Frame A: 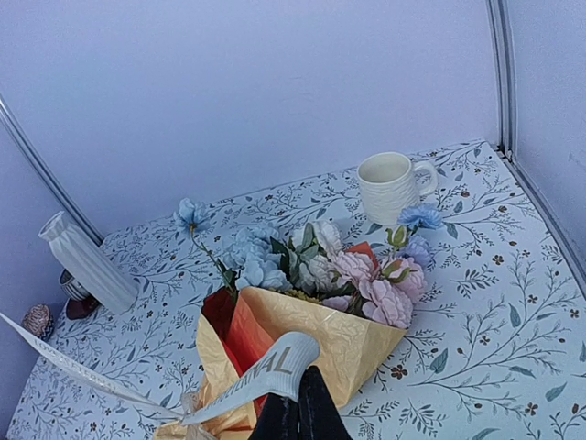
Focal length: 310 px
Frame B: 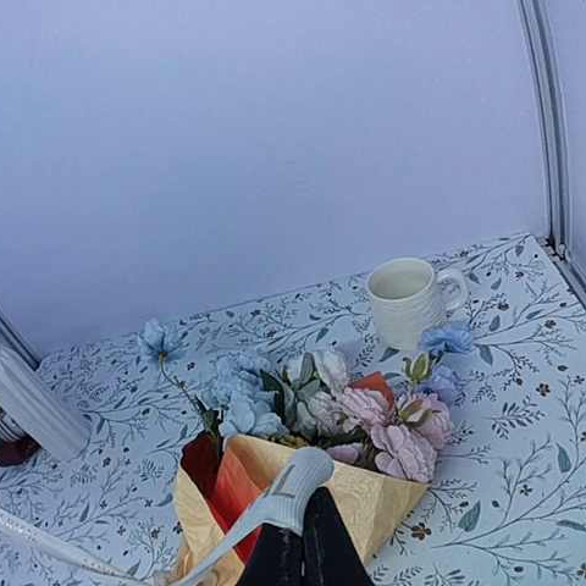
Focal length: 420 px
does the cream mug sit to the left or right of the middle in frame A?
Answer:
Right
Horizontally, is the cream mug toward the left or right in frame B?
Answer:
Right
